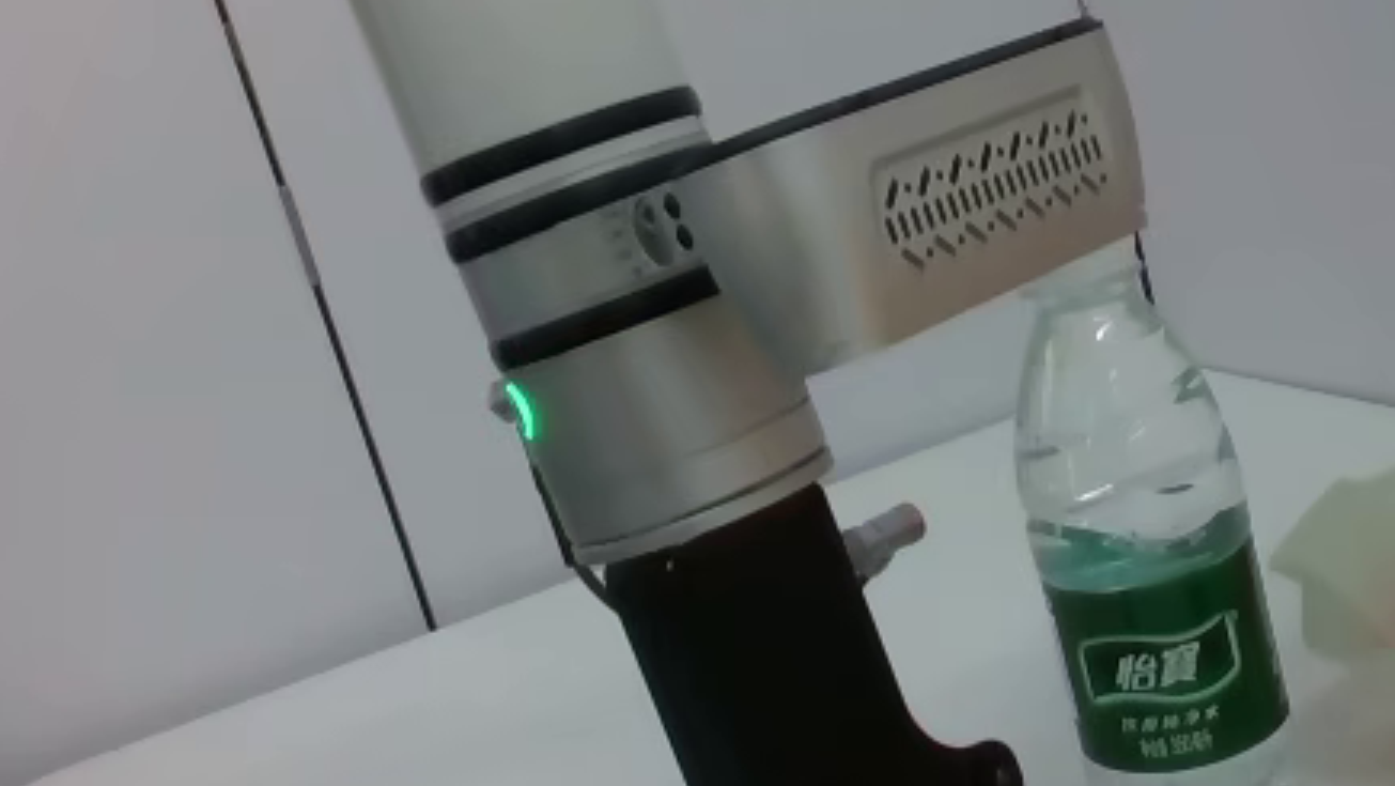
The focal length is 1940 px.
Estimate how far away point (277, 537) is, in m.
0.89
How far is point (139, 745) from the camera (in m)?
0.85
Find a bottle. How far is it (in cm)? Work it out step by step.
Position in the image: (1156, 585)
Opposite edges: (1044, 590), (1251, 546)
Apparent span = √((1251 - 1044)² + (590 - 546)²) = 212 px
Actual span ≈ 5.6 cm
Distance = focal length × actual span / apparent span = 1940 × 5.6 / 212 = 51.2 cm
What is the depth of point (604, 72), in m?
0.37
